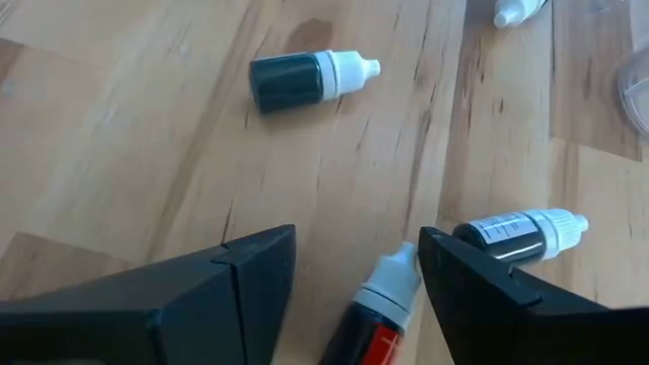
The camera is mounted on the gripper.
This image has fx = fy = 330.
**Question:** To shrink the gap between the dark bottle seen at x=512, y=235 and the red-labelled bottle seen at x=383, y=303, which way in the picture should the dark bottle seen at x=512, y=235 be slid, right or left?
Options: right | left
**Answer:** left

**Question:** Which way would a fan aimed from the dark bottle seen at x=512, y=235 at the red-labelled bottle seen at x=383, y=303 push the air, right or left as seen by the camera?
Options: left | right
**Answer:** left

